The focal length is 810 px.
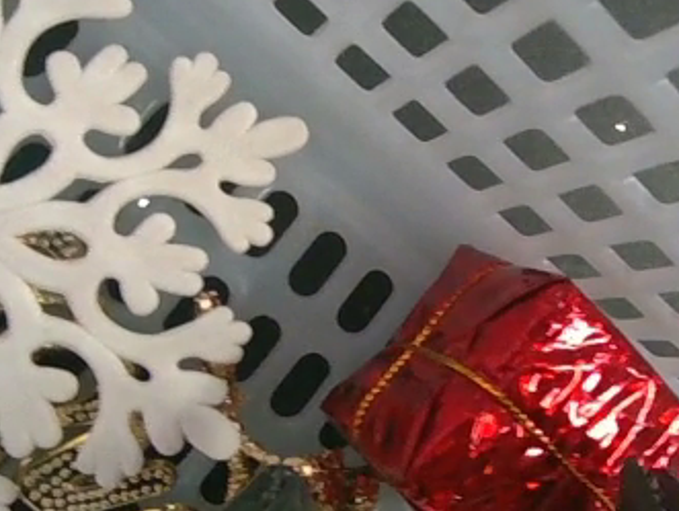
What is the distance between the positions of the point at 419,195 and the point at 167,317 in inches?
1.55

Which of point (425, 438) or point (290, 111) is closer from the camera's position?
point (425, 438)

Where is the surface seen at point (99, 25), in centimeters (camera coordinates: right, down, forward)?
(-3.1, -3.0, 11.0)

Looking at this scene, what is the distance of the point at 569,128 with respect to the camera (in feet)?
0.289

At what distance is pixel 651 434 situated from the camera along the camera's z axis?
95 millimetres

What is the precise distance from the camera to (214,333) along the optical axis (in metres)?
0.113

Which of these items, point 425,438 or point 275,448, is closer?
point 425,438

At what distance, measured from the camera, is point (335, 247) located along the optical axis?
0.401 ft

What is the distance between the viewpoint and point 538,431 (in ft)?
0.300

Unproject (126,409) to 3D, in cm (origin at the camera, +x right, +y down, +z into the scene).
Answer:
(-2.7, 2.0, 11.1)

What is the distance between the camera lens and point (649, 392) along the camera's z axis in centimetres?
9.5

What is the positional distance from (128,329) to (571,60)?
6.9 centimetres

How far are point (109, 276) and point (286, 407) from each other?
32mm

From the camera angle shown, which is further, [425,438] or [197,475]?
[197,475]

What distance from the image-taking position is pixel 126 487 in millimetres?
114

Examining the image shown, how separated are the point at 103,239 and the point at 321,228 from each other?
3.0 centimetres

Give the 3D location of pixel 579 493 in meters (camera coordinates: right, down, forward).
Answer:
(0.028, 0.028, 0.093)

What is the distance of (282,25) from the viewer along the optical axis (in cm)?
10.6

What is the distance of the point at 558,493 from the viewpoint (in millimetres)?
93
